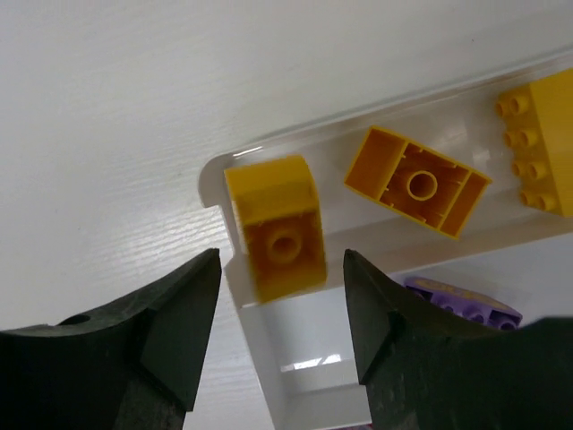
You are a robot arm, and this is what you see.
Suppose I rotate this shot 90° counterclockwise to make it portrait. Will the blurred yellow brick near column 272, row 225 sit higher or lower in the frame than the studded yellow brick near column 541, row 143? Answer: lower
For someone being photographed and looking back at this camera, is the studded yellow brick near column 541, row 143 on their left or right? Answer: left
